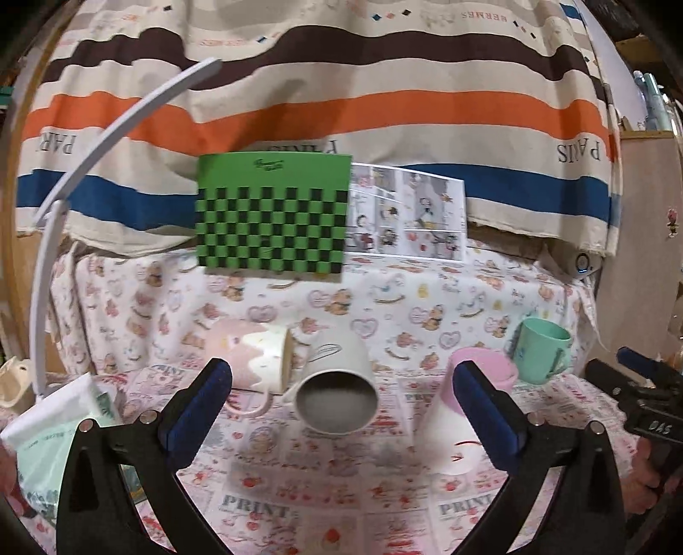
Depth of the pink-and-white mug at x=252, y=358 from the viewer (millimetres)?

253 millimetres

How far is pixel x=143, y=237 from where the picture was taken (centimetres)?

30.5 centimetres

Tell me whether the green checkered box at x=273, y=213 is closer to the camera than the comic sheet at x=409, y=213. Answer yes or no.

yes

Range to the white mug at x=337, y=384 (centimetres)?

29.7 centimetres

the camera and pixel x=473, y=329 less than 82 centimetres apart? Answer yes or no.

yes

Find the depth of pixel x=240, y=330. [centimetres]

27.0 centimetres

